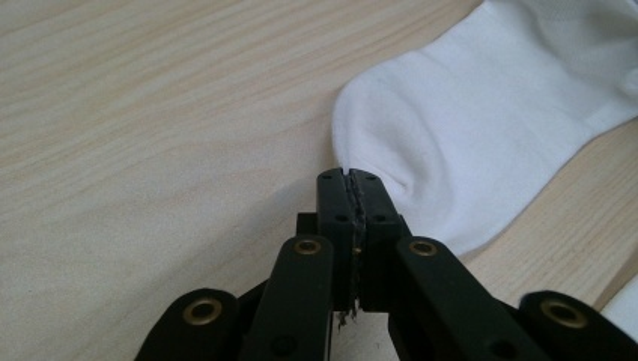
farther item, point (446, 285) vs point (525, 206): Point (525, 206)
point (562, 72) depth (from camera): 16.5 cm
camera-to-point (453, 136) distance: 13.9 cm
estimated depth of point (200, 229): 11.1 cm
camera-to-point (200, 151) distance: 12.1 cm
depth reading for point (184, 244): 10.8 cm
